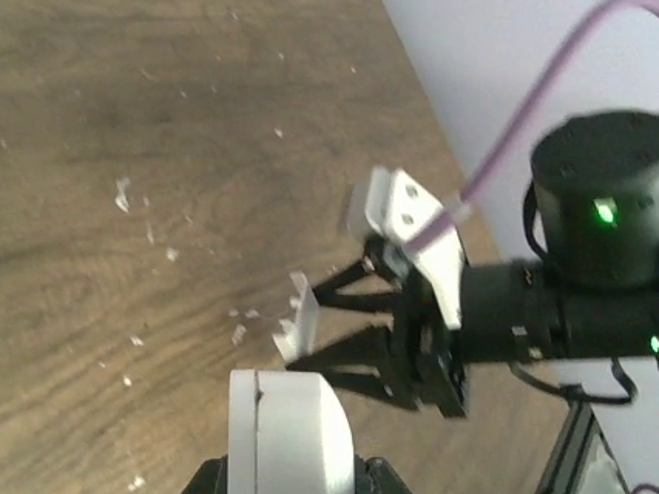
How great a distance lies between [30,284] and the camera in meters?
0.291

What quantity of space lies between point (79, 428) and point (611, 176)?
0.266m

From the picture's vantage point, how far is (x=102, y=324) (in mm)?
314

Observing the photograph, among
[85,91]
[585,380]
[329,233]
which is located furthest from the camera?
[585,380]

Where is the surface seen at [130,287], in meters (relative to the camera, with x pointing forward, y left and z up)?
(0.336, 0.113, -0.023)

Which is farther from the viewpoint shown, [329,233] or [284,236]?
[329,233]

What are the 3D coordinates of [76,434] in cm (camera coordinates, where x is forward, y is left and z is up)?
(28.3, 12.3, -9.1)

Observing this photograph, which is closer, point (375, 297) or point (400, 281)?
point (400, 281)

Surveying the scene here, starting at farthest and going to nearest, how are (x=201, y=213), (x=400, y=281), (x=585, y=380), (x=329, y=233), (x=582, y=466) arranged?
1. (x=585, y=380)
2. (x=582, y=466)
3. (x=329, y=233)
4. (x=201, y=213)
5. (x=400, y=281)

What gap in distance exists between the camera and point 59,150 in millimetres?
331

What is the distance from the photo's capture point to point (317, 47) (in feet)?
1.944

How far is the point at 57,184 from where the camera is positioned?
32.3cm

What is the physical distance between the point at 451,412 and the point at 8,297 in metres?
0.239

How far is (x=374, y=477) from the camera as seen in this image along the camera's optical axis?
0.265 feet

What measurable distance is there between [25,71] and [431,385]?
282 mm

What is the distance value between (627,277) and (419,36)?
0.582 meters

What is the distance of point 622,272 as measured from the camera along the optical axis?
0.275 meters

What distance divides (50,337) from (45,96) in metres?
0.141

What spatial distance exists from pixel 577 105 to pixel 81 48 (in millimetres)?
564

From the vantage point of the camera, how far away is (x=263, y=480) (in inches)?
3.13

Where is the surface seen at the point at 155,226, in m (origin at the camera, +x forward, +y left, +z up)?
(0.366, 0.107, 0.013)

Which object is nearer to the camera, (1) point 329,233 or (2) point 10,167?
(2) point 10,167

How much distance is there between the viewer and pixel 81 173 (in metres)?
0.337
